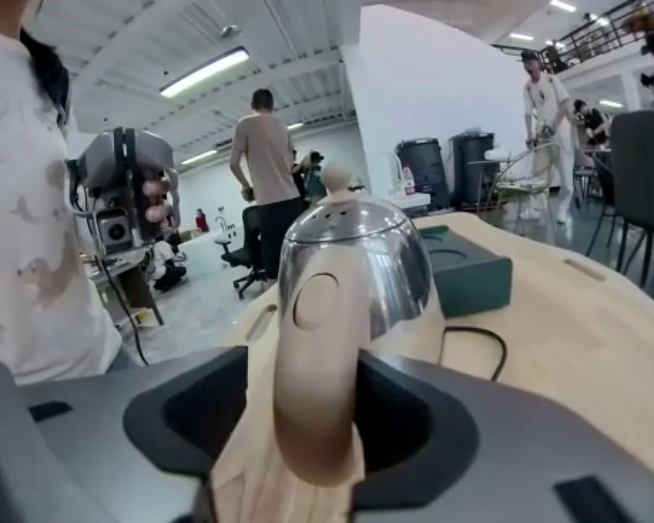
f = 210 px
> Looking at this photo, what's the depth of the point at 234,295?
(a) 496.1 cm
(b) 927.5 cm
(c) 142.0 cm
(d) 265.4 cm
(d) 265.4 cm
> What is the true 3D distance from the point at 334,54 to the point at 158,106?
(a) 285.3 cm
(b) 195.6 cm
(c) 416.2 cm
(a) 285.3 cm
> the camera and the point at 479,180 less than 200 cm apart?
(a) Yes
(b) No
(b) No
